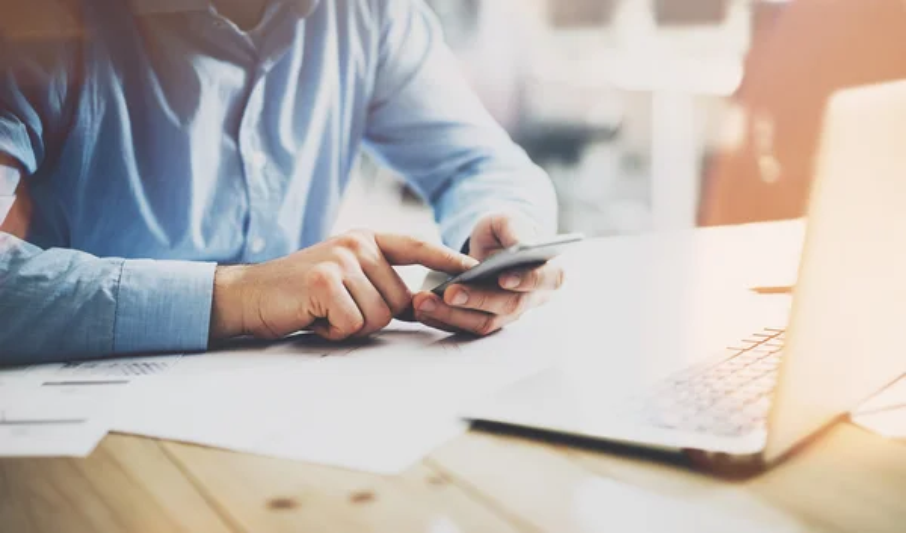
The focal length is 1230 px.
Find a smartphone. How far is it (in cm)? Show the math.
Location: (512, 261)
Edge pixels: (432, 290), (583, 236)
Size in pixels = sqrt((583 - 432)^2 + (290 - 236)^2) = 160 px
Physical size: about 12.5 cm
Distance = focal length * physical size / size in pixels = 1230 * 12.5 / 160 = 96.1 cm
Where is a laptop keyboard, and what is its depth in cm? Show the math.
Location: (722, 391)
Edge pixels: (654, 425), (781, 355)
Size in pixels = sqrt((781 - 654)^2 + (425 - 355)^2) = 145 px
Physical size: about 9.6 cm
Distance = focal length * physical size / size in pixels = 1230 * 9.6 / 145 = 81.4 cm
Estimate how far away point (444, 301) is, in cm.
101.0
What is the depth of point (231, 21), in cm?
130.8
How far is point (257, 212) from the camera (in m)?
1.348
